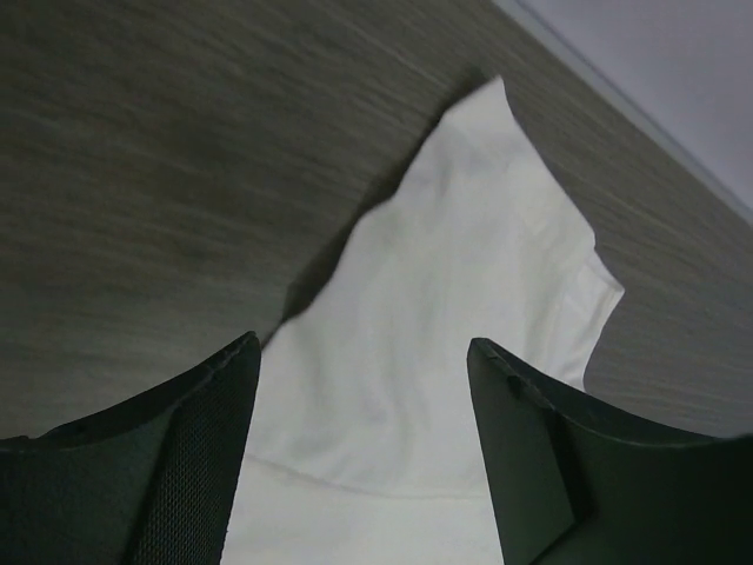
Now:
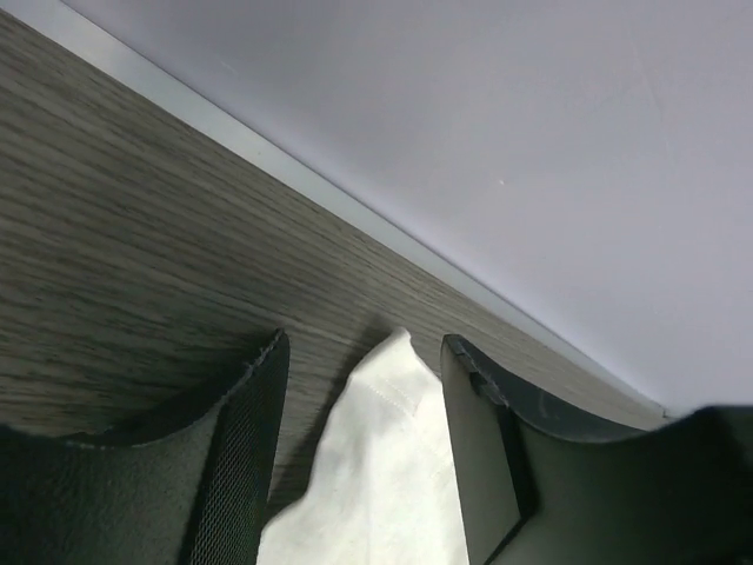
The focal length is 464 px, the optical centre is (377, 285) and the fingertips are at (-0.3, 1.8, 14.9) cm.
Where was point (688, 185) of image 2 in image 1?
out of view
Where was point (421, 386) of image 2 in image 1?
[514, 148]
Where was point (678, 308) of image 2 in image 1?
out of view
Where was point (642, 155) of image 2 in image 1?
out of view
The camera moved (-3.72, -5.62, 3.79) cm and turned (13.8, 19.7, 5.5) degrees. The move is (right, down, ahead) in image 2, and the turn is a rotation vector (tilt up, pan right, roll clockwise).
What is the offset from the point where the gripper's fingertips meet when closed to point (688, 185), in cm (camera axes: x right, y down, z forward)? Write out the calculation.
Same point in image 1: out of view, so can't triangulate
Depth by eye ≈ 14.3 cm
Right of the camera = (x - centre x) * depth / focal length = (688 - 377) * 14.3 / 464 = 9.6 cm
Down from the camera = (y - centre y) * depth / focal length = (185 - 285) * 14.3 / 464 = -3.1 cm
From the fingertips = (right, down, depth) - fingertips = (9.6, -3.1, 14.3) - (-0.3, 1.8, 14.9) = (9.9, -4.9, -0.6) cm
Would closing now pinch that exact spot? no
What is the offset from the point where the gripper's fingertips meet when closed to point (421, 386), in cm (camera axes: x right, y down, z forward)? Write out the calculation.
Same point in image 1: (514, 148)
Lens distortion: small
Corrected for the turn = (514, 148) rotated by (-13.8, -19.7, -5.5) degrees = (341, 263)
Shift in y = 263 - 386 = -123 px
Pixels from centre = 263 - 285 = -22 px
Depth = (focal length * move down - pixels from centre * move ahead) / shift = (464 * (-5.62) - (-22) * 3.79) / (-123) = (-2607.68 - (-83.38)) / (-123) = -2524.3 / (-123) = 20.5 cm
Right of the camera = (x - centre x) * depth / focal length = (421 - 377) * 20.5 / 464 = 1.9 cm
Down from the camera = (y - centre y) * depth / focal length = (386 - 285) * 20.5 / 464 = 4.5 cm
From the fingertips = (right, down, depth) - fingertips = (1.9, 4.5, 20.5) - (-0.3, 1.8, 14.9) = (2.2, 2.7, 5.6) cm
Would closing now pinch that exact spot? no
